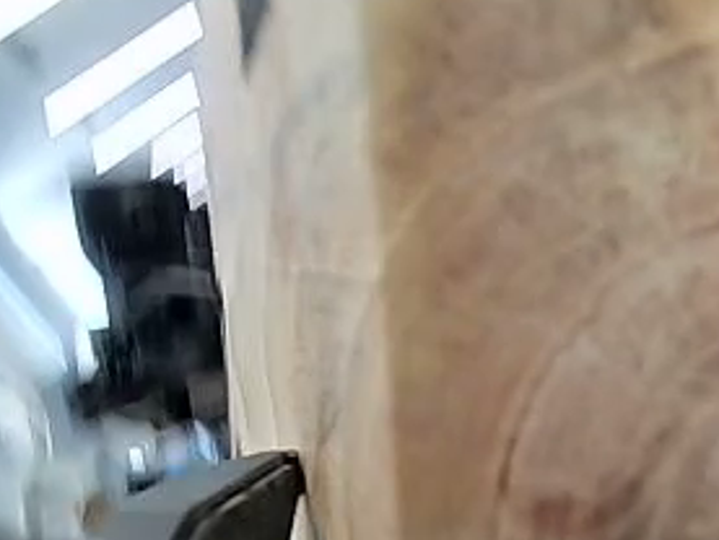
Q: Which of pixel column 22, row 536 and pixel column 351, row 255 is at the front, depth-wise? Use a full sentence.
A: In this photo, of pixel column 22, row 536 and pixel column 351, row 255, the one closer to the camera is pixel column 351, row 255.
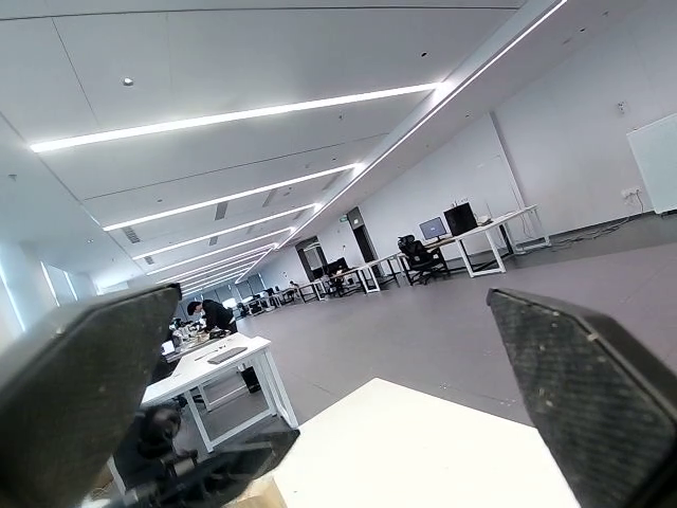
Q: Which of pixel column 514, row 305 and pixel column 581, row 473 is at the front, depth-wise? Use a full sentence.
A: In this photo, of pixel column 514, row 305 and pixel column 581, row 473, the one closer to the camera is pixel column 581, row 473.
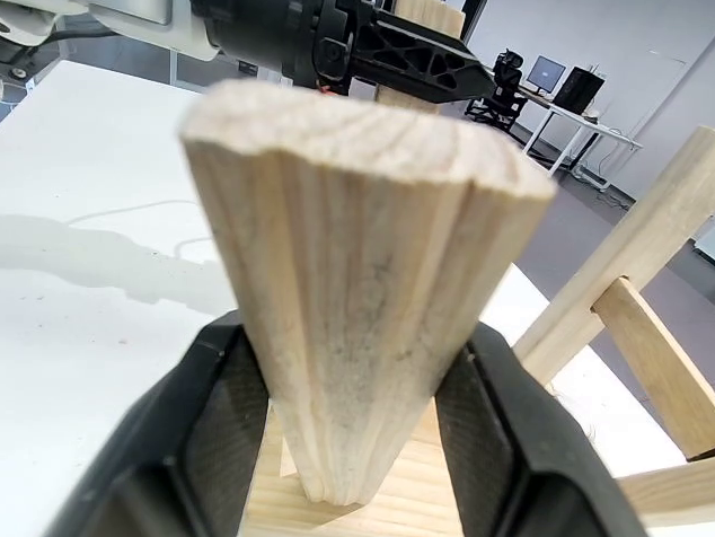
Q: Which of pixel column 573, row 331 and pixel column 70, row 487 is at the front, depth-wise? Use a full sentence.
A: In this photo, of pixel column 573, row 331 and pixel column 70, row 487, the one closer to the camera is pixel column 70, row 487.
